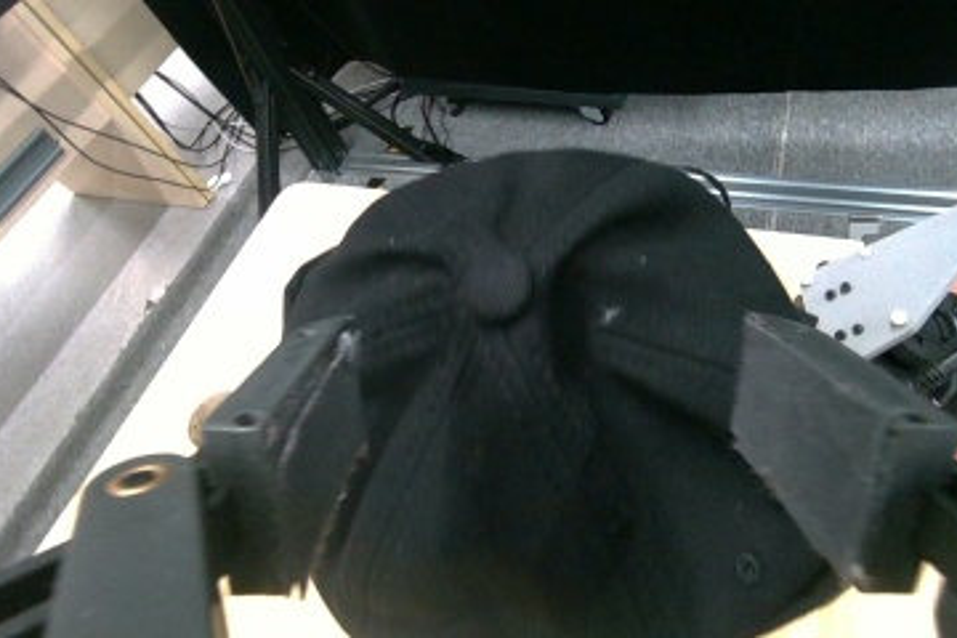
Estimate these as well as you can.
Query: In millimetres, what is the displacement from the camera's optical center to the round fabric button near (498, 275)? Use the axes x right, y forward, z up.
Result: [2, 136, 10]
